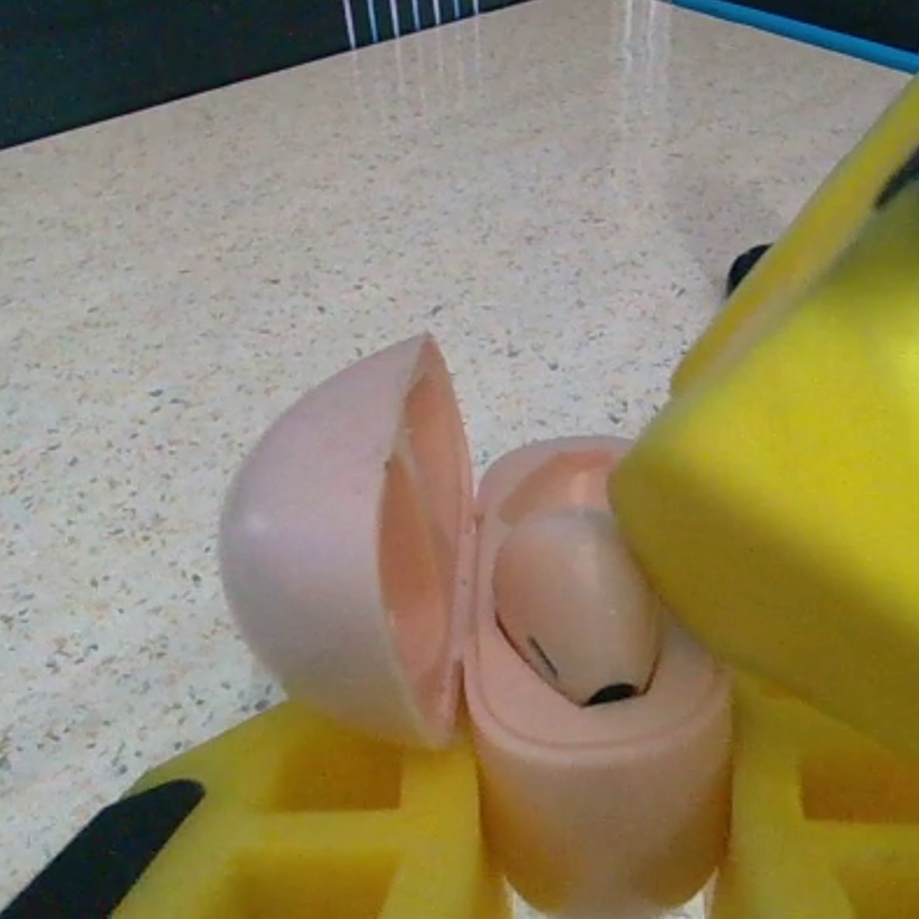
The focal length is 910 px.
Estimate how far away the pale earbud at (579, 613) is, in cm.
6.7
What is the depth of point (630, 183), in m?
0.465
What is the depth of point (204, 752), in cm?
6.6
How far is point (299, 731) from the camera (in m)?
0.068
